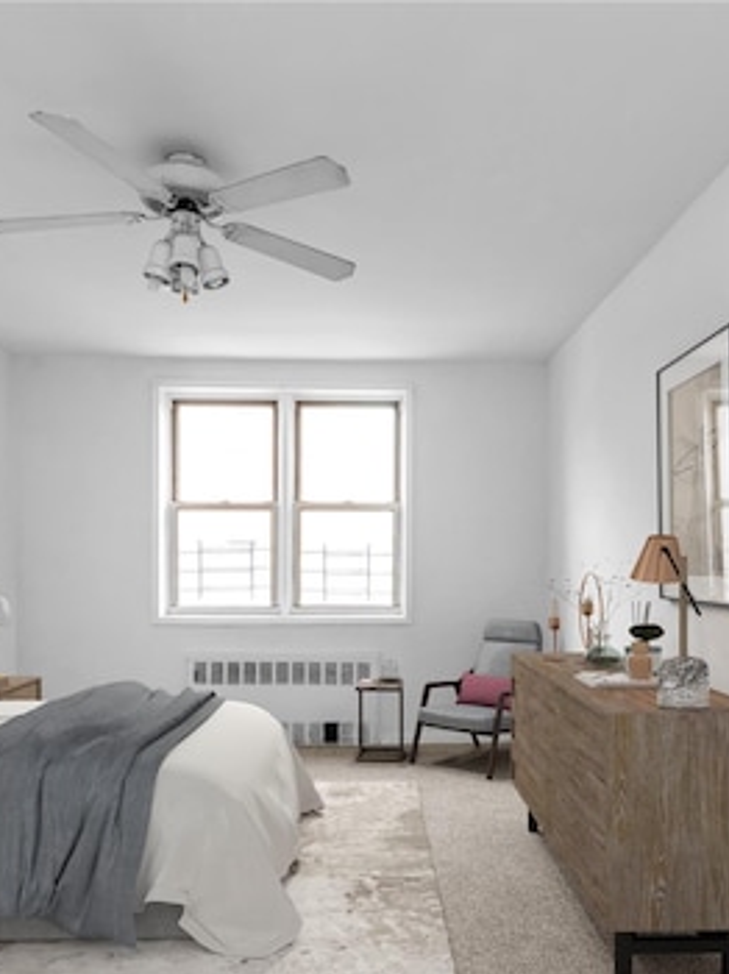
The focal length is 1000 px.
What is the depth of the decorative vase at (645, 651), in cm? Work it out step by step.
Endpoints: (648, 621), (641, 680)
Physical size ≈ 21.9 cm
Apparent size = √((648 - 641)² + (680 - 621)²) = 59 px
Distance from the camera = focal length × physical size / apparent size = 1000 × 21.9 / 59 = 371.2 cm
